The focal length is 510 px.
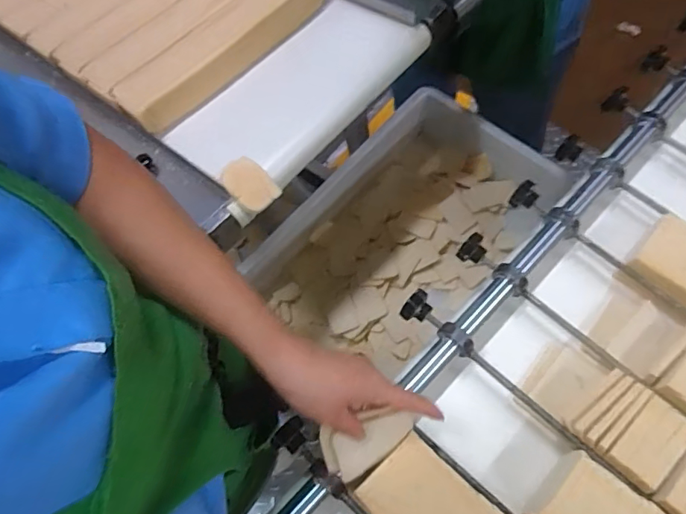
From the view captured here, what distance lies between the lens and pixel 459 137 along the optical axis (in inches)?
43.05

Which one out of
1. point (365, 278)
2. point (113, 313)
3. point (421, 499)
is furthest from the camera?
point (365, 278)

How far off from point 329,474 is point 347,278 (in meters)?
0.611

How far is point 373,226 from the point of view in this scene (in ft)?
3.562

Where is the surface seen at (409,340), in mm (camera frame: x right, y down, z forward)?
(131, 163, 996)

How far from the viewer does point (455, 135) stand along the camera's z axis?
1.095 meters

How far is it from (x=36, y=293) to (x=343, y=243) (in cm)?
85.8

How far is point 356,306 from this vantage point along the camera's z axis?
1.011 meters

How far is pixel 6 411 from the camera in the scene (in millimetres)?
210

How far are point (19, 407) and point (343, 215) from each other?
92.2 cm

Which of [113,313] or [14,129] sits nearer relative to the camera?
[113,313]

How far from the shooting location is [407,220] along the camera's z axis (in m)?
1.052

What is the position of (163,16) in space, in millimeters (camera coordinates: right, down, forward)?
(-292, -393, 827)

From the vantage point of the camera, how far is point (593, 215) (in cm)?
60.5

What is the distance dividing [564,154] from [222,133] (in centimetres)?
47.0

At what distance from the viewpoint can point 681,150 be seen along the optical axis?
62.8 centimetres

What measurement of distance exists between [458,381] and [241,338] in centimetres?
25.8

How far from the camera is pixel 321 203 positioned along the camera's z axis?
41.69 inches

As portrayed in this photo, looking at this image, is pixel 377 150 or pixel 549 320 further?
pixel 377 150

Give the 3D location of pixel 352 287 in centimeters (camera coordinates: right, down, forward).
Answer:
(1.9, 6.3, 102.7)

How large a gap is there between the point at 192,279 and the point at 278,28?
23.15 inches

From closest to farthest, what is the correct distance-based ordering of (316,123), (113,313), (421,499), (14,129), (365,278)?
(113,313), (14,129), (421,499), (316,123), (365,278)
